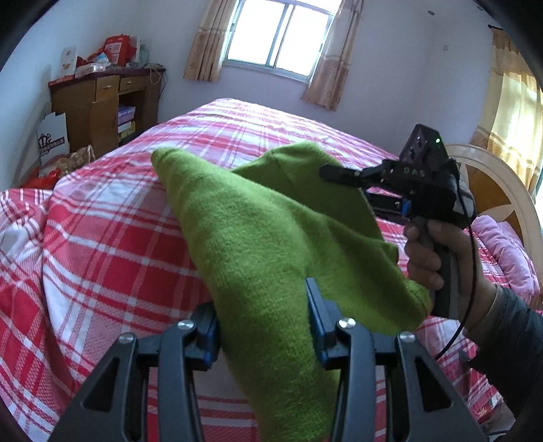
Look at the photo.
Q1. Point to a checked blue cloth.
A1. I don't see any checked blue cloth in this image.

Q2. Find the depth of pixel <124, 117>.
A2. From where the picture was taken, pixel <124, 117> is about 128 centimeters away.

